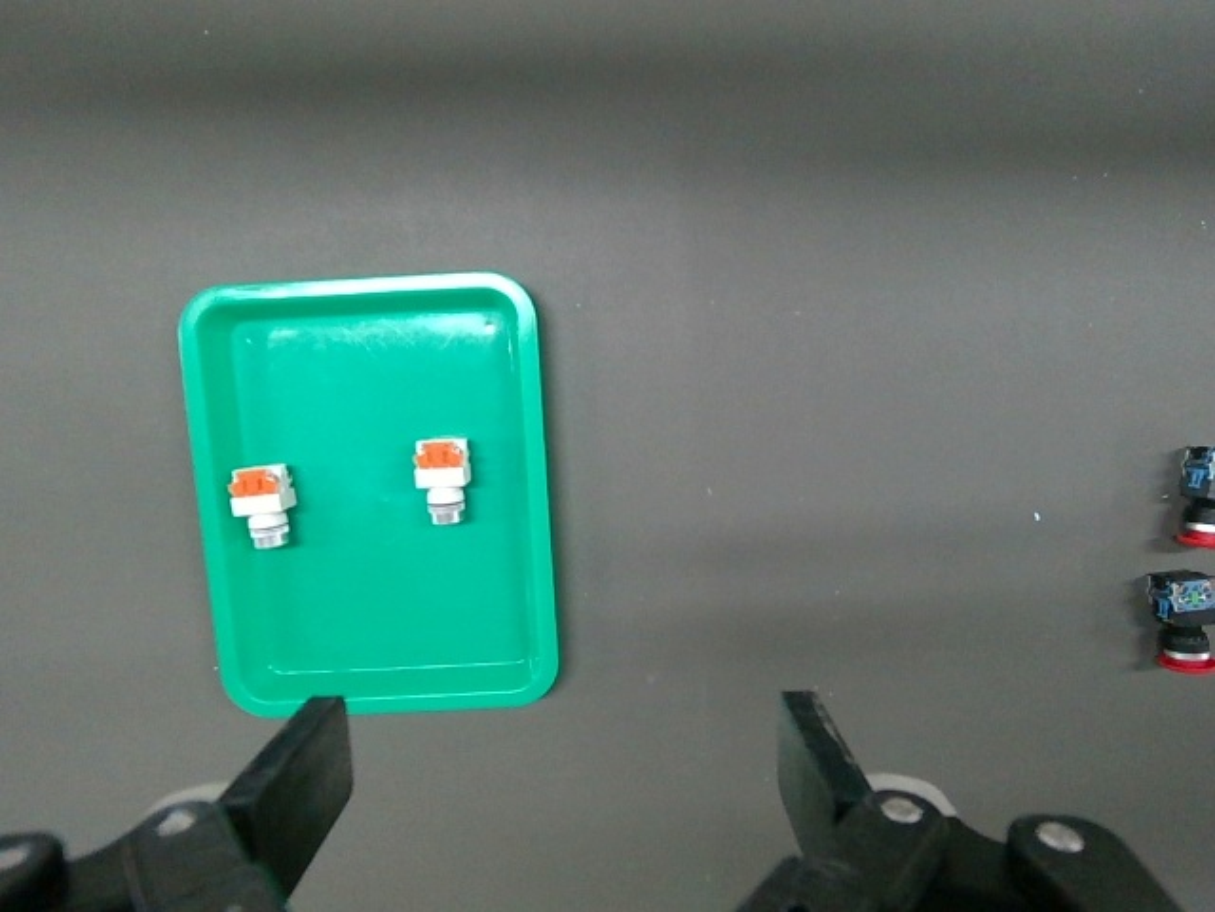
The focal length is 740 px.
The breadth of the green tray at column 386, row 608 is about 10 in.
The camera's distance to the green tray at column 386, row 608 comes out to 23 in.
